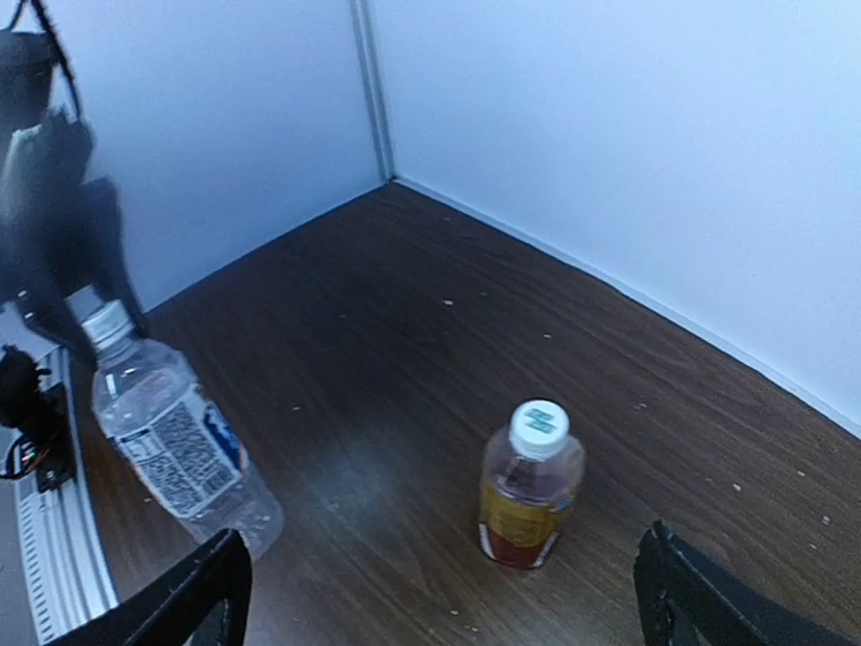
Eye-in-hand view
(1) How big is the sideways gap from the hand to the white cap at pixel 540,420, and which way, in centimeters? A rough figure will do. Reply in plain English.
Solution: With respect to the gripper tips, the lateral displacement of the white cap at pixel 540,420 is 5 cm to the right.
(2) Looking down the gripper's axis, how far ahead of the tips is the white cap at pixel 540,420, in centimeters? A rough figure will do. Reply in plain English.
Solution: In the gripper's forward direction, the gap from the tips to the white cap at pixel 540,420 measures 14 cm.
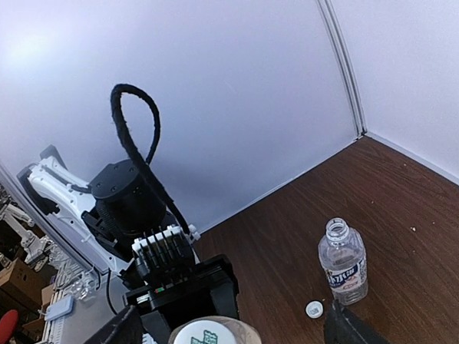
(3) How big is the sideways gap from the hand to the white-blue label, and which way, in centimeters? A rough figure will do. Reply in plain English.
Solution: With respect to the gripper tips, the lateral displacement of the white-blue label is 16 cm to the right.
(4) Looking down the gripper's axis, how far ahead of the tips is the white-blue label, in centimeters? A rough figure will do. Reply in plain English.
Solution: In the gripper's forward direction, the gap from the tips to the white-blue label measures 19 cm.
